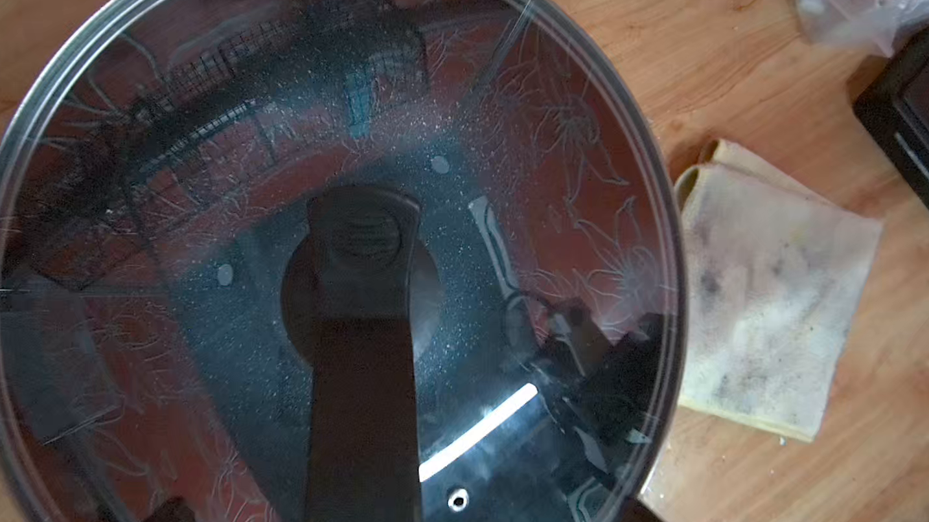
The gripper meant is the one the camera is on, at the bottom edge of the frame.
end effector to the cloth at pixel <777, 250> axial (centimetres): 21.4
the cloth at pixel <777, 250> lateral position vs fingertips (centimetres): right by 26.1
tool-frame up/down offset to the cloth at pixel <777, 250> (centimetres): down by 3.6
